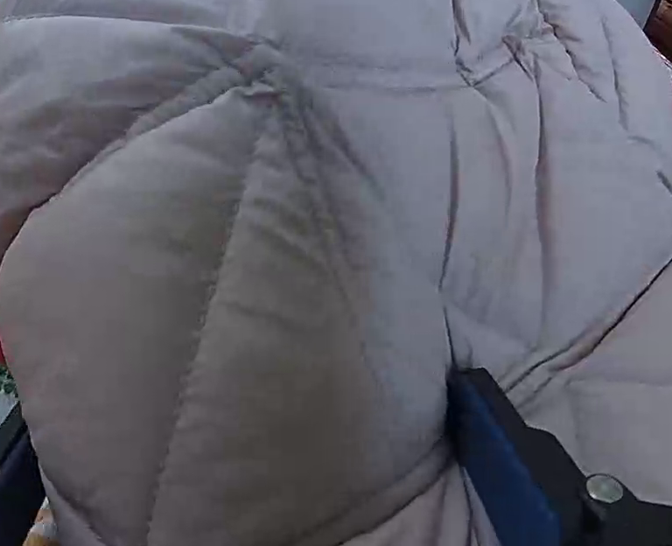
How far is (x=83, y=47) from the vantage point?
0.103 meters

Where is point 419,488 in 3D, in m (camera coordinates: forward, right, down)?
(0.108, 0.019, 0.046)

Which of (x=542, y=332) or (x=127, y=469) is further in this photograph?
(x=542, y=332)

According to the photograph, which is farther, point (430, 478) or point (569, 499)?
point (430, 478)

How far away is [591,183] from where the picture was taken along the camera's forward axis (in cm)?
13.0

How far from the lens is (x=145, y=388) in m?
0.096

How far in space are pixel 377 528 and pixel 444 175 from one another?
0.081 meters

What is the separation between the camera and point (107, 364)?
0.095m

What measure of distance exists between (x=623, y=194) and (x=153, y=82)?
0.400 ft

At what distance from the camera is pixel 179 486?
9.3 cm

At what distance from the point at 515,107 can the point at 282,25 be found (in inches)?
2.68

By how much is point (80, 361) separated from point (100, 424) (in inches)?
0.51

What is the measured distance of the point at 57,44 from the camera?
0.104 meters

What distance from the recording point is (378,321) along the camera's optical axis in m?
0.110

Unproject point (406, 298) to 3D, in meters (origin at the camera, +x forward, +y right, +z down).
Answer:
(0.115, 0.015, 0.006)

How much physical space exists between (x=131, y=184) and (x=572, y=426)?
113mm

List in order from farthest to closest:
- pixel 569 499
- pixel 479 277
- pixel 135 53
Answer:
pixel 479 277
pixel 135 53
pixel 569 499

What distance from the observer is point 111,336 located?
9.6 centimetres

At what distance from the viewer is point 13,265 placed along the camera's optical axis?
101 millimetres

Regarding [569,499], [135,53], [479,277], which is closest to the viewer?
[569,499]

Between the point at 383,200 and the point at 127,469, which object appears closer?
the point at 127,469

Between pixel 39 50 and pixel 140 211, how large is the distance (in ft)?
0.167

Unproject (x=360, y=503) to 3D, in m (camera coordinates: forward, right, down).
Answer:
(0.102, 0.006, 0.046)
